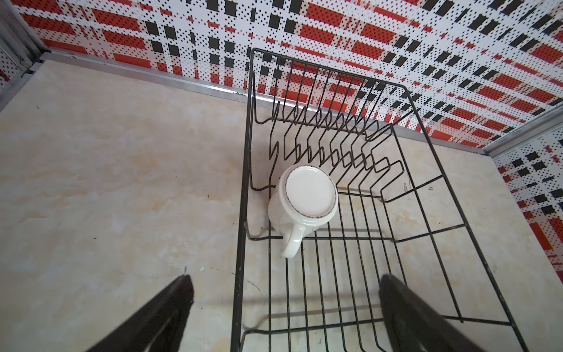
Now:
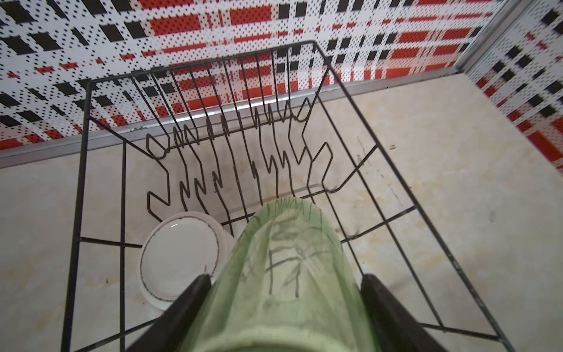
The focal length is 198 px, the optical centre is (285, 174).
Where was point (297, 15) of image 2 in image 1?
[396, 64]
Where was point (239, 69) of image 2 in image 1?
[334, 83]
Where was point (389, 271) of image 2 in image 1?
[415, 277]
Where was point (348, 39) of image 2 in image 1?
[419, 95]
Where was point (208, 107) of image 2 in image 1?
[299, 102]
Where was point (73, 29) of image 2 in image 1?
[253, 8]
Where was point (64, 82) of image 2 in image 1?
[216, 38]
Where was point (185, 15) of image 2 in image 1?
[326, 32]
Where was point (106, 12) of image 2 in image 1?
[281, 8]
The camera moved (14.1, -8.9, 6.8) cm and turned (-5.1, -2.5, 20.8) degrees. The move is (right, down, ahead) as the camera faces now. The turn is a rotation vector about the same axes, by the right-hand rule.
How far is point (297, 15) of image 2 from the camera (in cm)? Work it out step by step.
Same point in image 1: (396, 64)
Lens distortion: small, but non-square pixels can throw off triangulation
Estimated depth ≈ 34.0 cm
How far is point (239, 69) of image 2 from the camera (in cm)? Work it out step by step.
Same point in image 1: (334, 83)
Lens distortion: small, but non-square pixels can throw off triangulation
Estimated depth ≈ 39.4 cm
